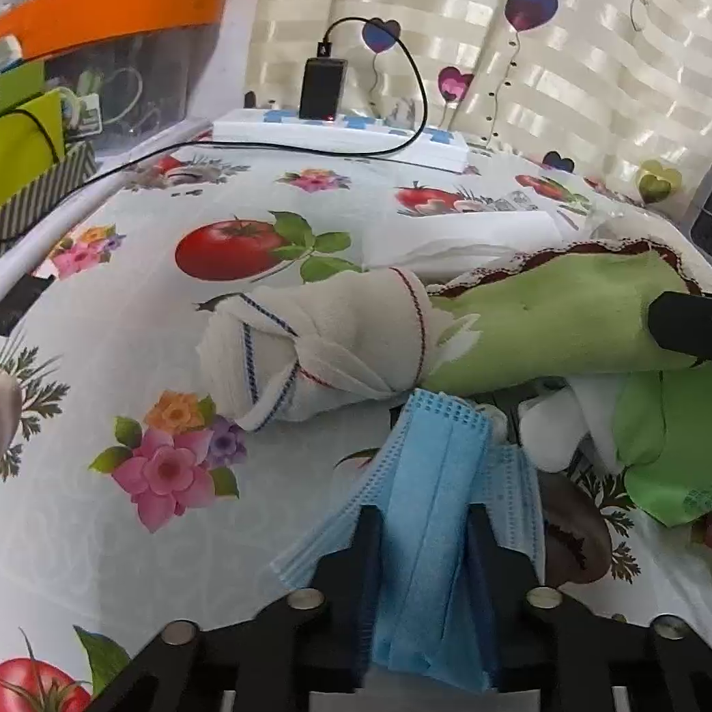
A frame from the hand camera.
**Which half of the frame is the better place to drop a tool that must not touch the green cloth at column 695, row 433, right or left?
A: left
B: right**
A

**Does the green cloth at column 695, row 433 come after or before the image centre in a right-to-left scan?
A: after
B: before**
B

